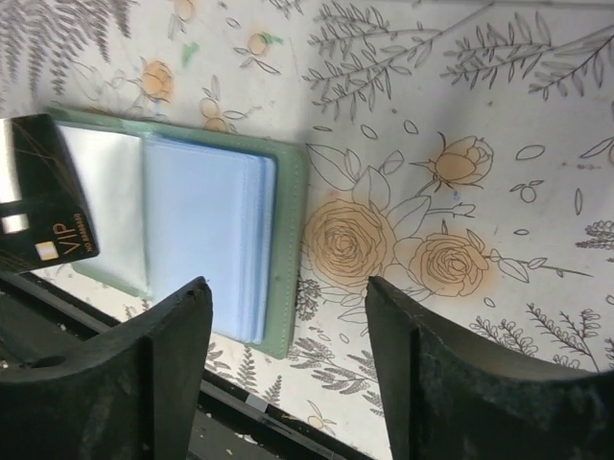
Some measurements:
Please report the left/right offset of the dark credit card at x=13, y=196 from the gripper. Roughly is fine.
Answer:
left 14 cm
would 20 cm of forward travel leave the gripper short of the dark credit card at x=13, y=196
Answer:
no
